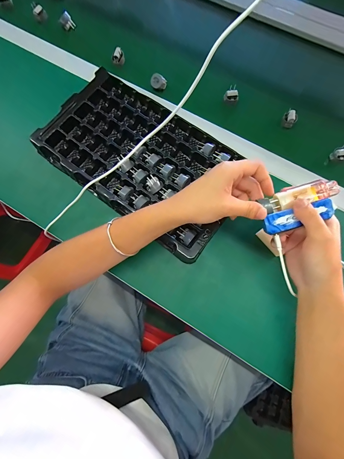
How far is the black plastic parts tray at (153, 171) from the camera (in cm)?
40.1
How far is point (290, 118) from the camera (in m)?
0.420
